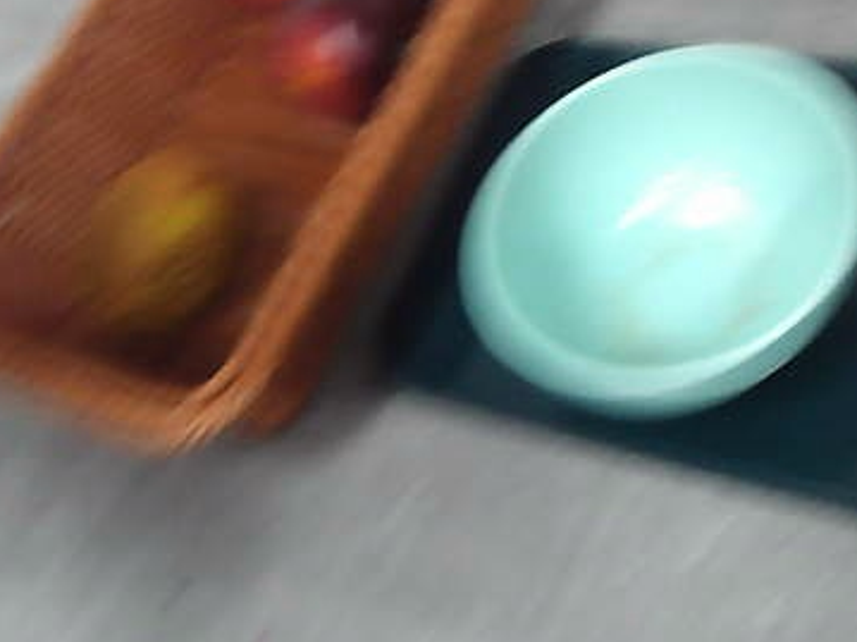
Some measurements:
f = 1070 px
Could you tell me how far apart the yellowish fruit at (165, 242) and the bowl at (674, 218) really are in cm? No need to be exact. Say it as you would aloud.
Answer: twenty centimetres
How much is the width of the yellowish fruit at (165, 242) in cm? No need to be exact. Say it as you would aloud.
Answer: eight centimetres
